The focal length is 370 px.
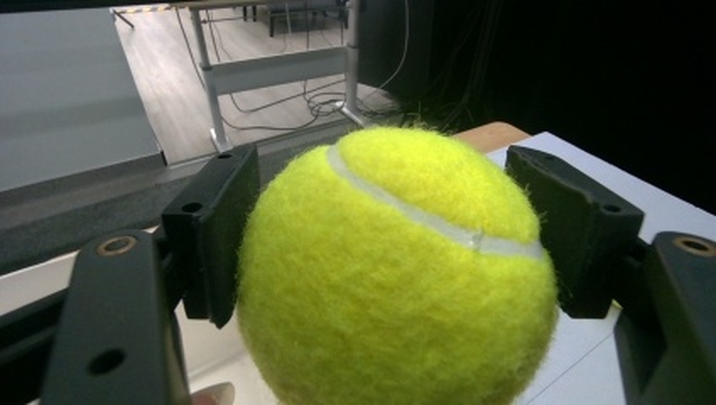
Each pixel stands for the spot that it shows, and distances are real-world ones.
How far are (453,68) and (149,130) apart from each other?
4.720 feet

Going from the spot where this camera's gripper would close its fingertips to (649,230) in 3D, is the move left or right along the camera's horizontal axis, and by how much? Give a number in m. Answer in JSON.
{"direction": "right", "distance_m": 0.384}

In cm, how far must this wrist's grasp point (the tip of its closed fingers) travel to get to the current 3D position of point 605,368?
35.0

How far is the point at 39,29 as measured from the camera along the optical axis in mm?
1303

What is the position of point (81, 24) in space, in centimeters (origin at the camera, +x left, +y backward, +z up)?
(102.8, -135.5, 66.5)

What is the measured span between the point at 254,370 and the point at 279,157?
158.6 cm

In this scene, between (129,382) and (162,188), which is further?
(162,188)

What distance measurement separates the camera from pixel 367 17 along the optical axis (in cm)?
199.1

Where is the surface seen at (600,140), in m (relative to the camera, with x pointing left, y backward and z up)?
(-0.831, -1.246, 0.212)

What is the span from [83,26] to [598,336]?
1.797 m

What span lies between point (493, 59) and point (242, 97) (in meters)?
1.562

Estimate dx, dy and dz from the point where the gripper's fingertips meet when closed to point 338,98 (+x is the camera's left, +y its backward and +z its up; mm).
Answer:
(129, -2278, 672)

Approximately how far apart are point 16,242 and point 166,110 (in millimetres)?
1096

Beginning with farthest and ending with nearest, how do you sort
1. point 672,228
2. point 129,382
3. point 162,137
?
point 162,137, point 672,228, point 129,382

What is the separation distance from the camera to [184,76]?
8.492ft

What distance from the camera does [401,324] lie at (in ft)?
0.170

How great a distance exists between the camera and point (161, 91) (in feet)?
7.773

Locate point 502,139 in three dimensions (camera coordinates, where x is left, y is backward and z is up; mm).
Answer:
(-277, -700, 121)

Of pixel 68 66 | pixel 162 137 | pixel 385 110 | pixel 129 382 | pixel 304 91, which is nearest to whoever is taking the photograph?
pixel 129 382

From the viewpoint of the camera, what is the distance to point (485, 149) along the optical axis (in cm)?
67.0

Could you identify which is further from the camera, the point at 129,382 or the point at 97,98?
the point at 97,98

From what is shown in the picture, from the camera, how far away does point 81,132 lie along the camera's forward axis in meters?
1.518

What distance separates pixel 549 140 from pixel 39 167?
1872 millimetres

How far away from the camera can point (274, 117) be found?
2.170 m

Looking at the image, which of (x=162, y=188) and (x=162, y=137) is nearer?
(x=162, y=188)

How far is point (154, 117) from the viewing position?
2.089 m

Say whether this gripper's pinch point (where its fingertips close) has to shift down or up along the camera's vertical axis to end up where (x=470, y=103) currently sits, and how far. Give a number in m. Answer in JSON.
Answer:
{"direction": "up", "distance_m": 0.433}
